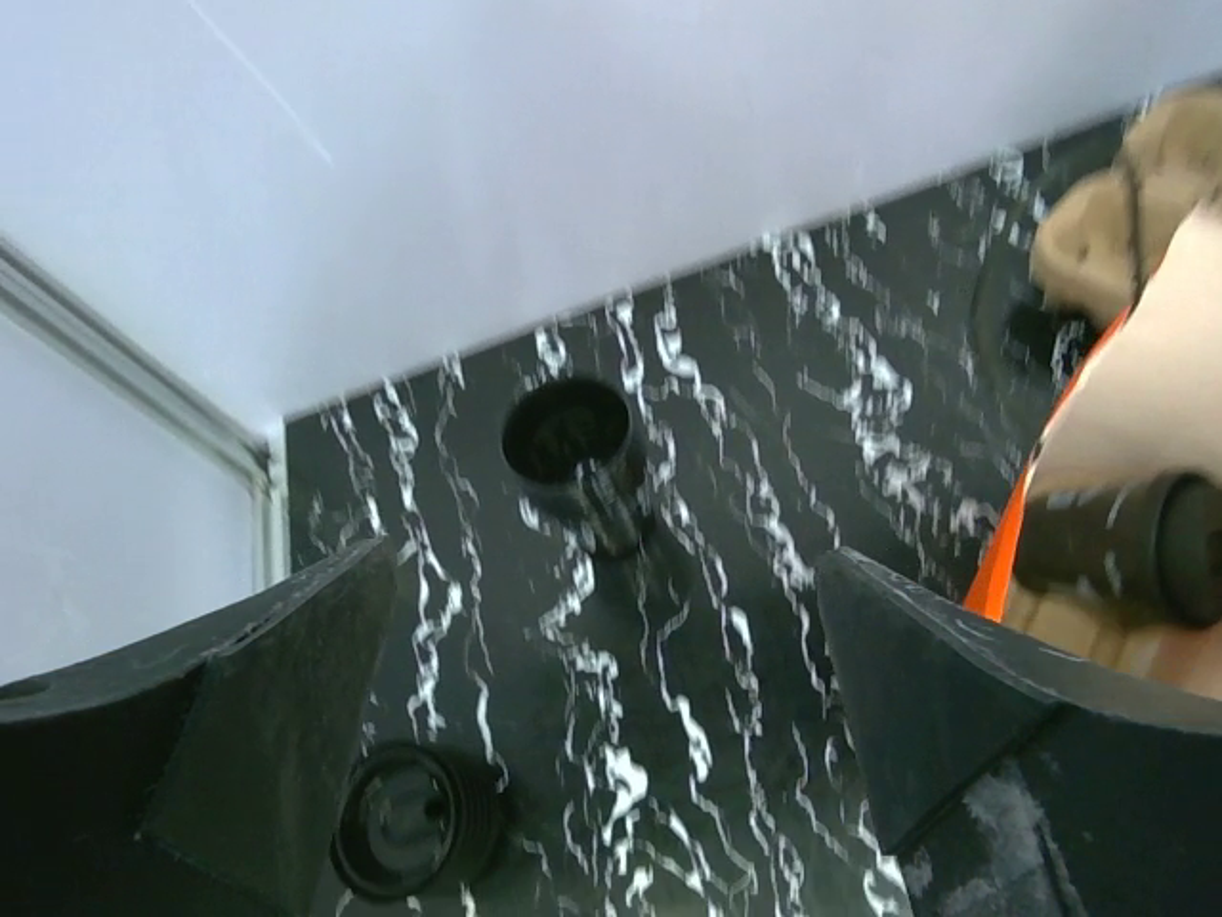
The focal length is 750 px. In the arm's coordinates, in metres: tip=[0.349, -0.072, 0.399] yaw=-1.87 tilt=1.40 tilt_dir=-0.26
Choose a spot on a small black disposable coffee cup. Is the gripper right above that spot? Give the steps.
Small black disposable coffee cup: at (569, 438)
Where the gripper would land: (741, 795)
Gap right in the image ≈ -0.100 m
Gap up in the image ≈ 0.234 m
Image right, in the arm's axes = (cos(yaw), sin(yaw)) = (cos(-1.87), sin(-1.87)) = (-0.295, -0.956)
Image up, in the arm's axes = (-sin(yaw), cos(yaw)) = (0.956, -0.295)
Move = gap right * image right + gap up * image up = -0.100 * (-0.295, -0.956) + 0.234 * (0.956, -0.295) = (0.253, 0.027) m
Goal = tip + move = (0.349, -0.072) + (0.253, 0.027) = (0.602, -0.045) m
Distance to move = sqrt(0.253^2 + 0.027^2) = 0.254 m
Lined up (within 0.02 m)? 0.254 >= 0.02, so no
